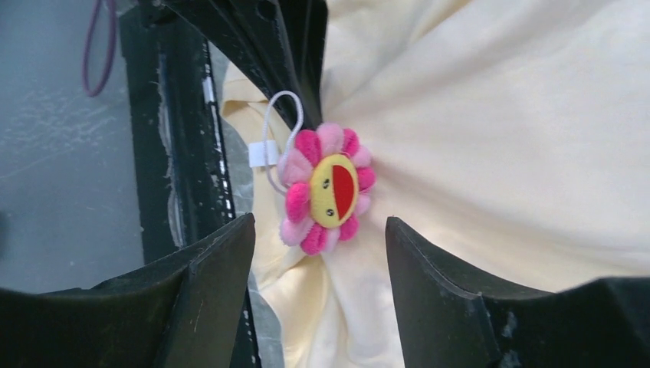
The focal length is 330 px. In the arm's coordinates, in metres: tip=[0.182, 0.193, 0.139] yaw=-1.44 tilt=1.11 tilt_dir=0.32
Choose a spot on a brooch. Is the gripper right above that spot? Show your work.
Brooch: pixel (332, 188)
Where the gripper would land: (343, 229)
Error right in the picture ≈ -0.001 m
Error up in the picture ≈ 0.020 m
Picture right, in the arm's axes = (cos(yaw), sin(yaw)) = (cos(-1.44), sin(-1.44)) = (0.130, -0.991)
Picture up, in the arm's axes = (-sin(yaw), cos(yaw)) = (0.991, 0.130)
Move = error right * picture right + error up * picture up = -0.001 * (0.130, -0.991) + 0.020 * (0.991, 0.130) = (0.020, 0.004) m
Goal = tip + move = (0.182, 0.193) + (0.020, 0.004) = (0.202, 0.197) m
Distance to move = sqrt(0.020^2 + 0.004^2) = 0.02040 m
Lined up (within 0.02 m)? 0.02040 >= 0.02, so no
